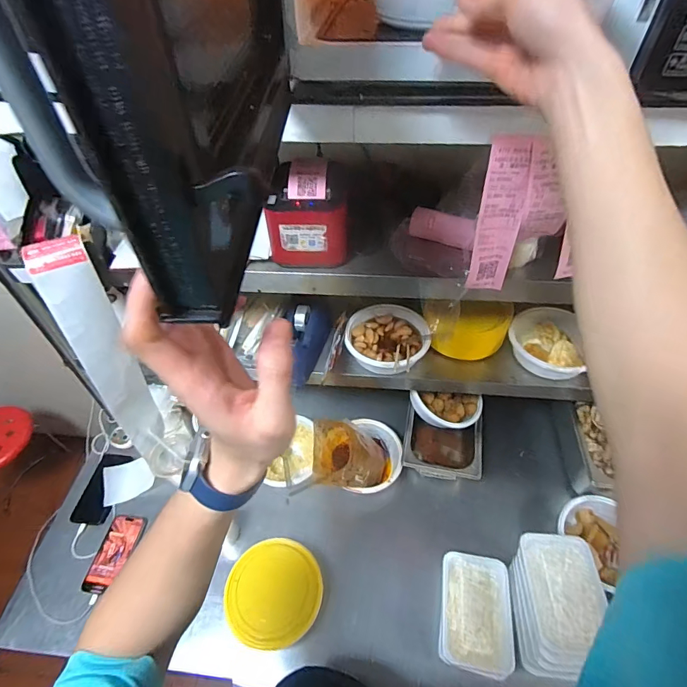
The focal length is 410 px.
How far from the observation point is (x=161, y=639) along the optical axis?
0.34m

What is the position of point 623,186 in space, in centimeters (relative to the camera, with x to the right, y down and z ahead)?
(17.4, -9.7, 25.5)

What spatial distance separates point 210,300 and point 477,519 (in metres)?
0.88

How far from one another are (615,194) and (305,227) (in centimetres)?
41.5

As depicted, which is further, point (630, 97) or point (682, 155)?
point (682, 155)

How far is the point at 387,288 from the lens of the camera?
0.68m

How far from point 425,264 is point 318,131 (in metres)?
0.26

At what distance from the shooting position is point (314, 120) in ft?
1.55

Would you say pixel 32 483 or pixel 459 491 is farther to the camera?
pixel 32 483

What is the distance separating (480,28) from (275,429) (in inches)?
14.53

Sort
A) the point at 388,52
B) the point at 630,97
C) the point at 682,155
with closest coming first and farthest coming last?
the point at 630,97 < the point at 388,52 < the point at 682,155

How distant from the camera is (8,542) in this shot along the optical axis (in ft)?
5.21

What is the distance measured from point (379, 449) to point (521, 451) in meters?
0.34

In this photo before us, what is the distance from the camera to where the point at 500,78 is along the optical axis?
343mm

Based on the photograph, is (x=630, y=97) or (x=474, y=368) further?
(x=474, y=368)

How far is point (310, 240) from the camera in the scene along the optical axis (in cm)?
61.0

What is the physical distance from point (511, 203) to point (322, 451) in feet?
1.92

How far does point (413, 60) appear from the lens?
42.2 centimetres

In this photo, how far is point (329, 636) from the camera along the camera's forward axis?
0.78 meters

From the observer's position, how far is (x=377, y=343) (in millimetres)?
833

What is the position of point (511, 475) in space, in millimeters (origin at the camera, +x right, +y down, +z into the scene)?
(387, 304, 947)

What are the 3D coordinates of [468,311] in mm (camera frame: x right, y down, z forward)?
(250, -64, 819)

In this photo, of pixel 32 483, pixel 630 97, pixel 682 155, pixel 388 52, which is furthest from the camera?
pixel 32 483
